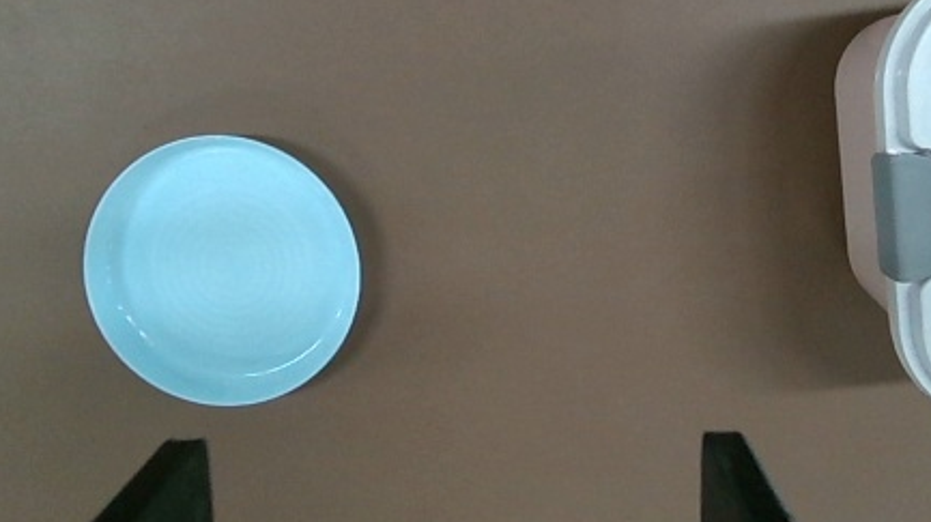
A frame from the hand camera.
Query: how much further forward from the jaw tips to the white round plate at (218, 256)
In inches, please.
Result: 15.7 in
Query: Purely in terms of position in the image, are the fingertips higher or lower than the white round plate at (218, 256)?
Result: lower
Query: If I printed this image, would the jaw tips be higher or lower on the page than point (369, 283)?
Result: lower
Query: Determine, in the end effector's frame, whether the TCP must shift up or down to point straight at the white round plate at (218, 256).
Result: down
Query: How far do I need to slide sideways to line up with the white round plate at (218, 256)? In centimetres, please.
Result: 19.2 cm to the left
